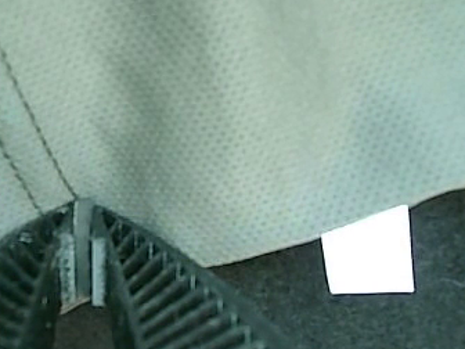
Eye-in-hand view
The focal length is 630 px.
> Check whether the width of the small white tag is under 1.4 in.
yep
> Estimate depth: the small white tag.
6.1 in, roughly.
